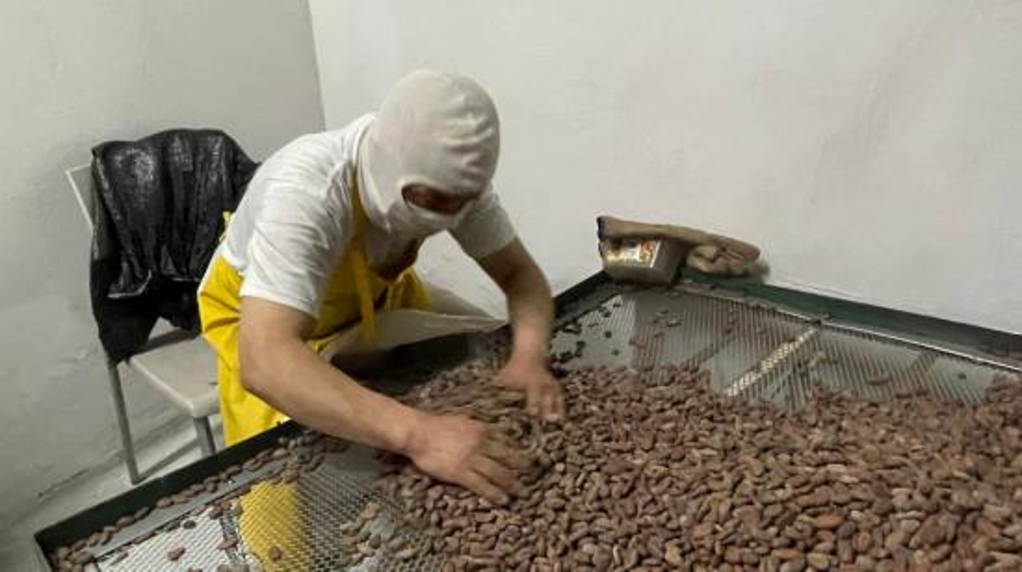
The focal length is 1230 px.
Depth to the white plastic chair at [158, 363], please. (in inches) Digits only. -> 113.0
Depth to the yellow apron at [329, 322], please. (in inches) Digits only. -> 93.3
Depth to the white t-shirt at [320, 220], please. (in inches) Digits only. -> 82.5
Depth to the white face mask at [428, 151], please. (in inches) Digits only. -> 77.8
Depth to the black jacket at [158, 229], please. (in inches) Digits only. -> 113.0
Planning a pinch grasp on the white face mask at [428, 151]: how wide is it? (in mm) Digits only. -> 214
